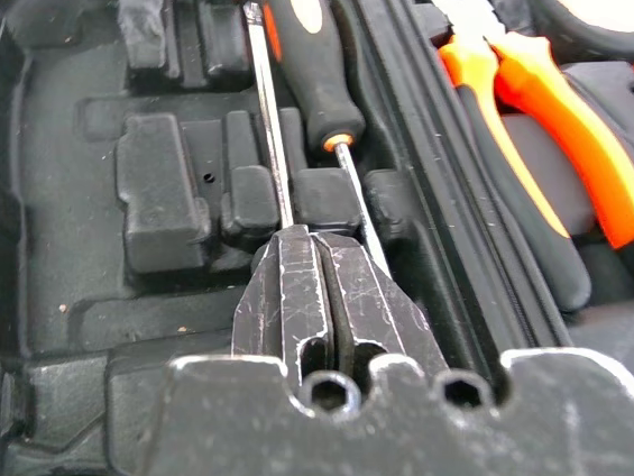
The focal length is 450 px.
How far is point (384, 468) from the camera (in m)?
0.04
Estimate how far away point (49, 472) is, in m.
0.10
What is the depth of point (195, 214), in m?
0.12
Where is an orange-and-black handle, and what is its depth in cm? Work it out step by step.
Pixel: (306, 53)
Edge pixels: (281, 67), (342, 48)
Apparent size = sqrt((342 - 281)^2 + (67 - 48)^2) = 64 px
Real size ≈ 2.2 cm
Depth = focal length * real size / apparent size = 450 * 2.2 / 64 = 15.5 cm
